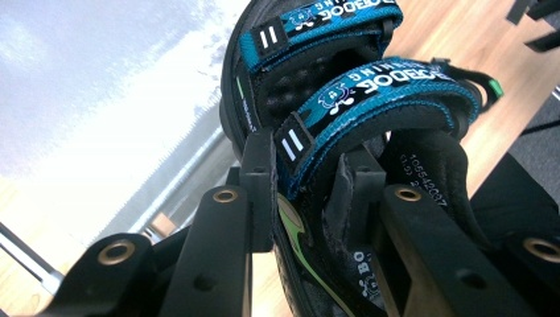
Prompt: Camera distance of the spot at x=509, y=60 (cm)? Just the number.
Response: 42.5

Prompt: Camera distance of the spot at x=497, y=160 (cm)? Just the number.
Response: 40.5

Prompt: Looking at this photo, is the spot at x=491, y=300 or the spot at x=29, y=283 farther from where the picture was taken?
Response: spot at x=29, y=283

Prompt: Depth difference? the spot at x=167, y=197 vs. the spot at x=382, y=103. Report lengths in cm. Just the number.
Response: 28.6

